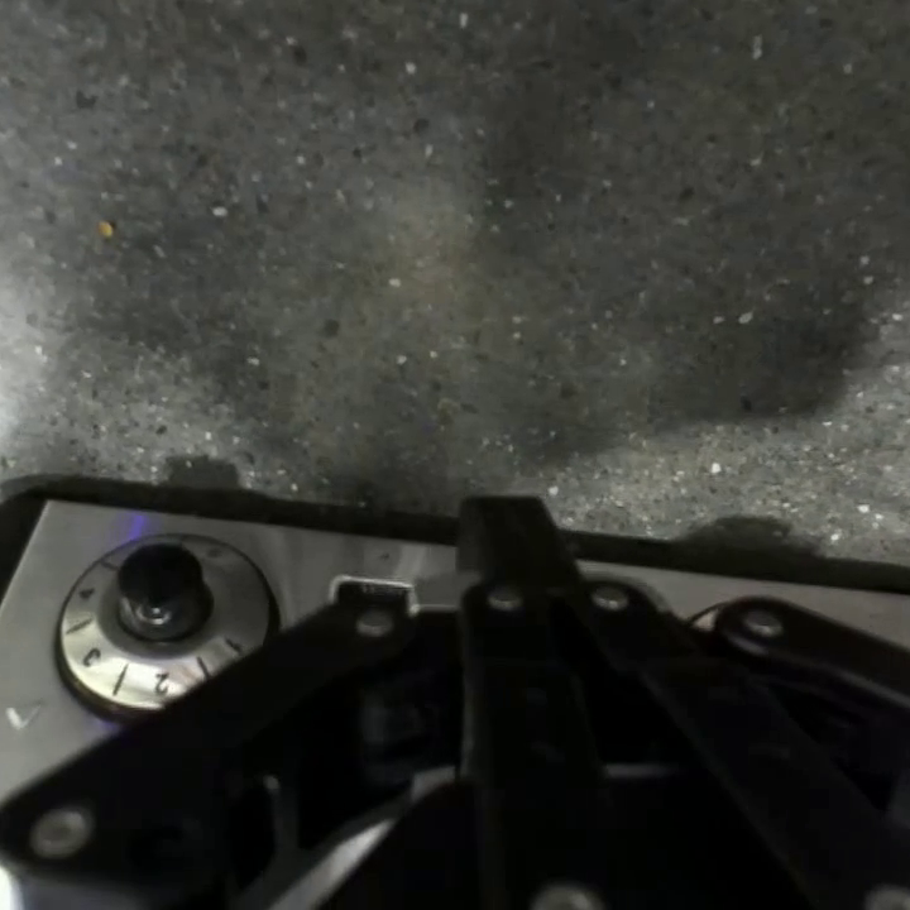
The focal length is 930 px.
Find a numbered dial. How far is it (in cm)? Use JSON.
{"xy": [168, 604], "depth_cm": 20.4}
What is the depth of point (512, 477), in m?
0.239
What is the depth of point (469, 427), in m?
0.228
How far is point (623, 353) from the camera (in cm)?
20.6
